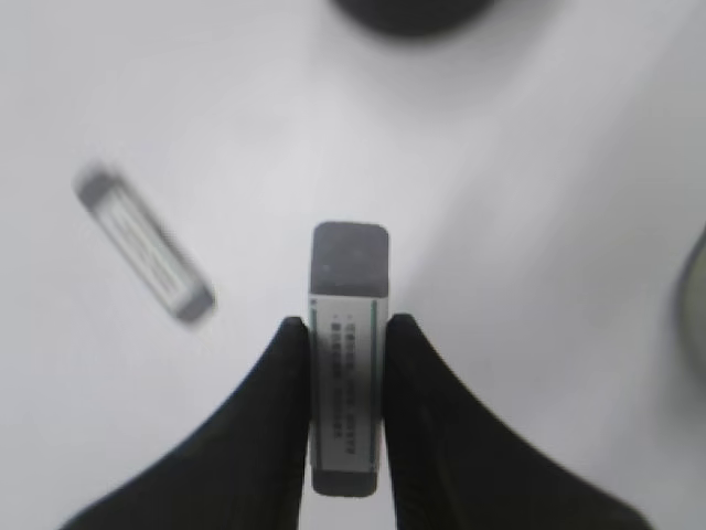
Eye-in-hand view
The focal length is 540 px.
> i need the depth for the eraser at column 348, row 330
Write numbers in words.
ten centimetres
